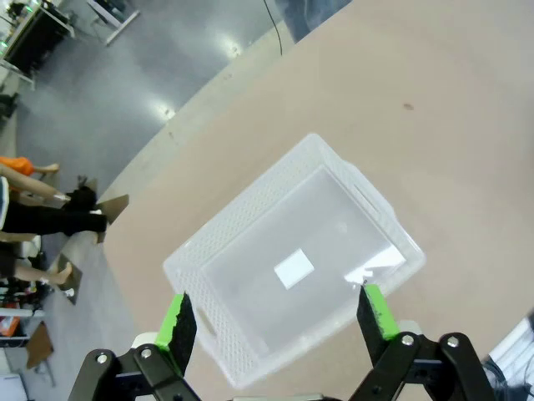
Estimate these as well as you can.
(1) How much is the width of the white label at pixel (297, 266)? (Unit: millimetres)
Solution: About 36 millimetres
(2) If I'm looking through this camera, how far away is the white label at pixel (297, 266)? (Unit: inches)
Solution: About 16.7 inches
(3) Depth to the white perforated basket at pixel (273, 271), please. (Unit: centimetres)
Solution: About 43.5 centimetres
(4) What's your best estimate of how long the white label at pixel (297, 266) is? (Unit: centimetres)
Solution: About 5.1 centimetres
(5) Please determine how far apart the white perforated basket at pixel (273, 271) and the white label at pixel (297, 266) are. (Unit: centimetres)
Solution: About 3.7 centimetres
